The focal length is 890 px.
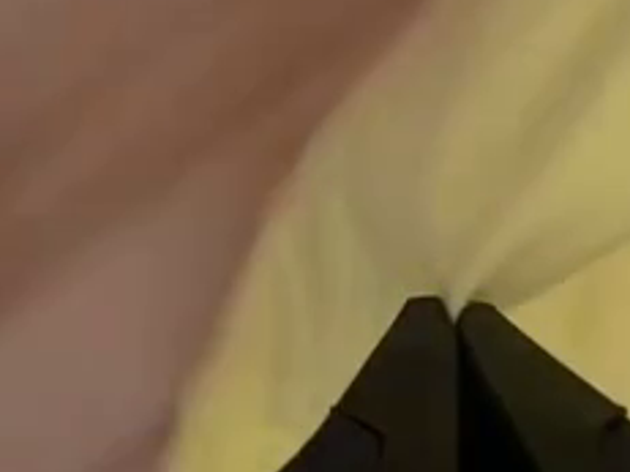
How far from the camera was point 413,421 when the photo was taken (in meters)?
0.074

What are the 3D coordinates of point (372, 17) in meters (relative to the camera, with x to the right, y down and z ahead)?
(0.016, -0.060, 0.241)

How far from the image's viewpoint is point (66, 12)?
23.8 centimetres

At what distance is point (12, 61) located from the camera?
0.240 metres

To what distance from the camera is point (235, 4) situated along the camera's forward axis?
240 millimetres

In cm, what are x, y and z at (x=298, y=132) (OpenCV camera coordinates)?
(-0.4, -2.9, 24.5)

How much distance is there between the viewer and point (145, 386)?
0.255 meters

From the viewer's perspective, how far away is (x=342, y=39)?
242 mm

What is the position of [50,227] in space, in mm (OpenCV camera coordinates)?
(-71, -3, 247)

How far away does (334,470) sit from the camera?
0.215 ft

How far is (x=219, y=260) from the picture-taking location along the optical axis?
0.822 ft

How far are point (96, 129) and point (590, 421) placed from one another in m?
0.194

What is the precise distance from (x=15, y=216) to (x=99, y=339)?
4.1 cm

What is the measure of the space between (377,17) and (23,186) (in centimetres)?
10.7

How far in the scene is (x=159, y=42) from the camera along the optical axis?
0.241 m
